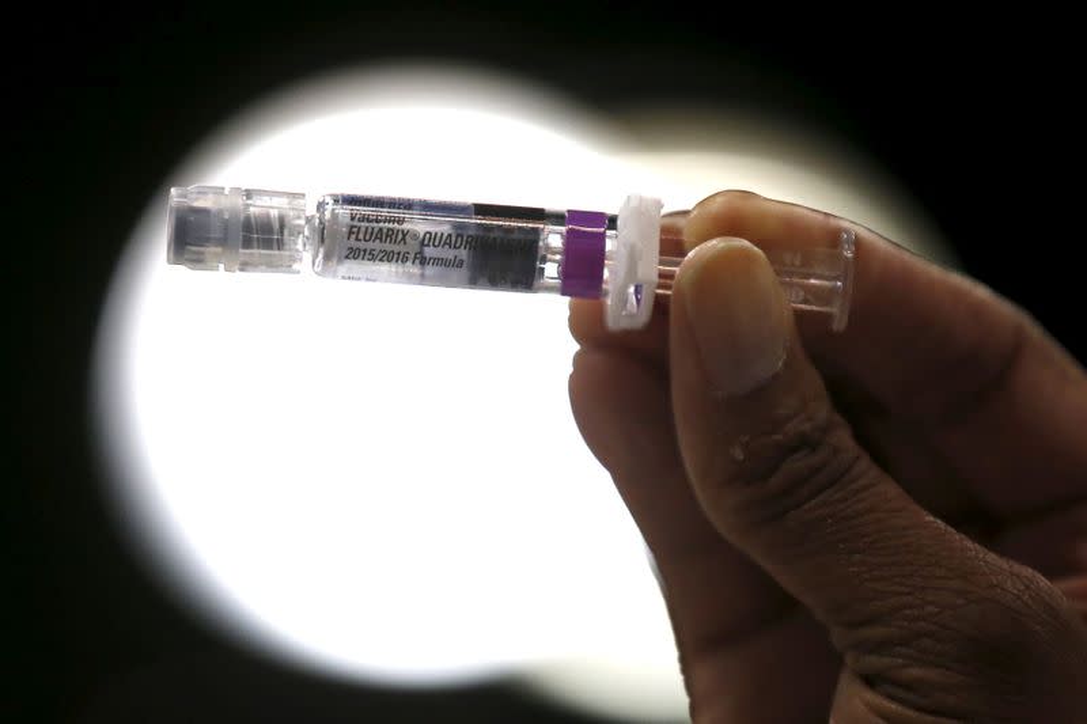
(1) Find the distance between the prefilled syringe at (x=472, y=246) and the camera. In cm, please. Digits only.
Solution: 17.2
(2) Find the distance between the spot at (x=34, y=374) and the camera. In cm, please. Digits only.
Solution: 24.1
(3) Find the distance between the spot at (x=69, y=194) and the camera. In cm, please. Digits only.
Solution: 24.4
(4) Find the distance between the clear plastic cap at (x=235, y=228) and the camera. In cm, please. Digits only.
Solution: 16.8
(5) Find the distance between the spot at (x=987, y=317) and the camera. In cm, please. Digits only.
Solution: 19.5
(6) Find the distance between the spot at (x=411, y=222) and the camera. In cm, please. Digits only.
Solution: 17.0
